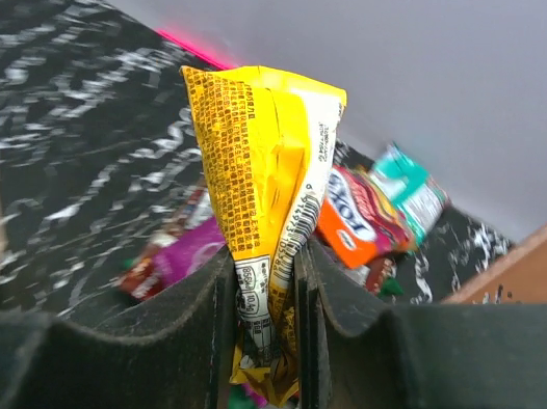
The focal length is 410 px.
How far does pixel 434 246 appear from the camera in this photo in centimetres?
56.7

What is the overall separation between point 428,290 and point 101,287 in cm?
38.6

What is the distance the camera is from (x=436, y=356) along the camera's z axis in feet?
0.106

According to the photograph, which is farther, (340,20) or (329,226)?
(340,20)

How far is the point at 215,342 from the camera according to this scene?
0.300 ft

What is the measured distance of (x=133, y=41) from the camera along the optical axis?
66.5 centimetres

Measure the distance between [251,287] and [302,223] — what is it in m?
0.024

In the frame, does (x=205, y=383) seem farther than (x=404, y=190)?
No

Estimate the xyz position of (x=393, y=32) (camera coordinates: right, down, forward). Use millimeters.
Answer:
(163, -234, 544)

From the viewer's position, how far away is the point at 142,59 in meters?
0.642

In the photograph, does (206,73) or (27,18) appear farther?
(27,18)

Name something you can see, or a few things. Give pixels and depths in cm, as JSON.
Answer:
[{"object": "yellow snack packet", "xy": [265, 187], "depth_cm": 12.1}, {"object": "orange packet", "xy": [359, 219], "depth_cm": 43.4}]

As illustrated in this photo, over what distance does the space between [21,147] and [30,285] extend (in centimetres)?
18.1

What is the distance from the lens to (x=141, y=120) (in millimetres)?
563

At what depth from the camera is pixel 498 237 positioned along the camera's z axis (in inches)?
24.22

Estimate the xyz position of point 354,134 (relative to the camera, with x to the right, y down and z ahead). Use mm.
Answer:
(131, -114, 658)

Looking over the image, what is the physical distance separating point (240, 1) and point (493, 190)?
1.585 feet

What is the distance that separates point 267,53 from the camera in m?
0.649
